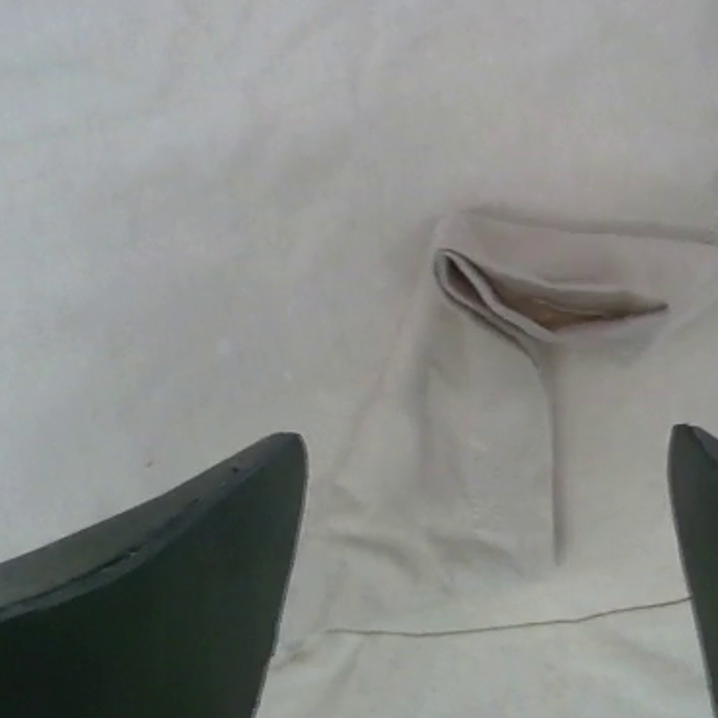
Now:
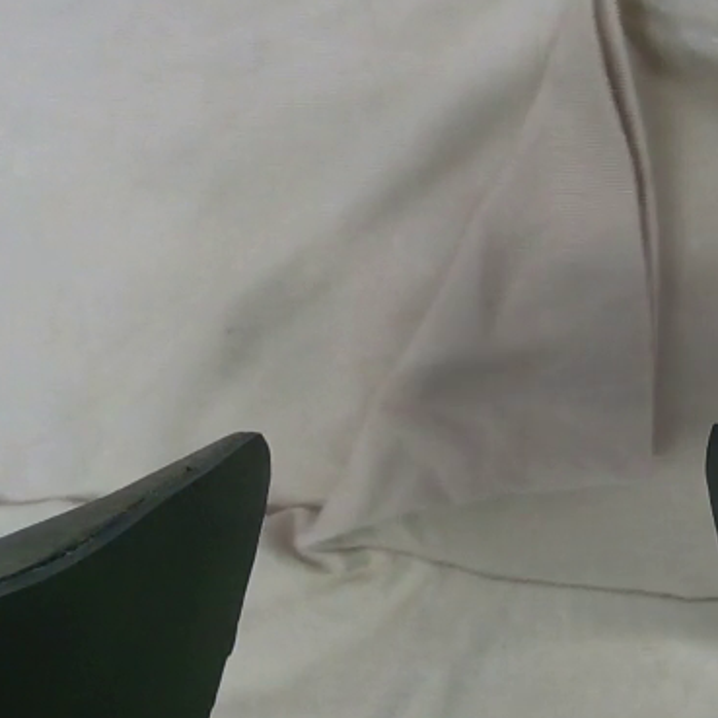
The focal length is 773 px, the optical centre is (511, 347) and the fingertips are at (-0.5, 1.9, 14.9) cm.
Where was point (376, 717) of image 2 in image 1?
out of view
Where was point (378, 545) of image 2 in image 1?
[315, 631]
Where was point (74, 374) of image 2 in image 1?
out of view
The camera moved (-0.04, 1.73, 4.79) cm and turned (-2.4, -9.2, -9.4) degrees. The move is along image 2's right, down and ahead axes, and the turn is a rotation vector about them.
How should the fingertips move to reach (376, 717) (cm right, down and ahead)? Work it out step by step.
Match in image 1: out of view, so can't triangulate
Depth by eye ≈ 22.9 cm
Right of the camera ≈ -4.1 cm
Down from the camera ≈ 11.1 cm
From the fingertips = (right, down, depth) - fingertips = (-4.1, 11.1, 22.9) - (-0.5, 1.9, 14.9) = (-3.6, 9.2, 8.0) cm
Between the fingers? no
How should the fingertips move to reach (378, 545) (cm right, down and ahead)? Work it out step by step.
Match in image 1: (315, 631)
Lens distortion: small, but the parallax is too slight for a reliable depth
Depth by eye ≈ 21.3 cm
Right of the camera = (x - centre x) × depth / focal length = (378 - 511) × 21.3 / 773 = -3.7 cm
Down from the camera = (y - centre y) × depth / focal length = (545 - 347) × 21.3 / 773 = 5.5 cm
From the fingertips = (right, down, depth) - fingertips = (-3.7, 5.5, 21.3) - (-0.5, 1.9, 14.9) = (-3.2, 3.6, 6.4) cm
Between the fingers? no
